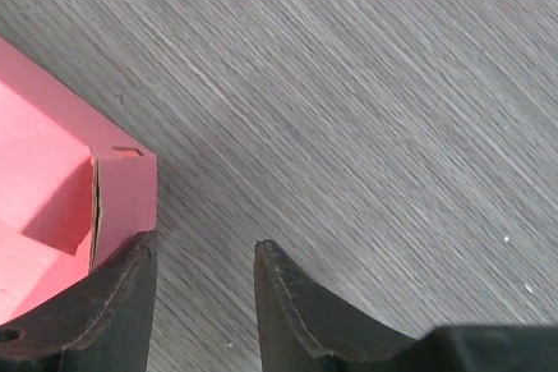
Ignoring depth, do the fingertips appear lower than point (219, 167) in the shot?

Yes.

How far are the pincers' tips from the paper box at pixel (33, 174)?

The fingertips are 2.3 inches from the paper box at pixel (33, 174).

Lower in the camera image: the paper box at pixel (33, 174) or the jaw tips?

In the camera image, the jaw tips appear lower than the paper box at pixel (33, 174).

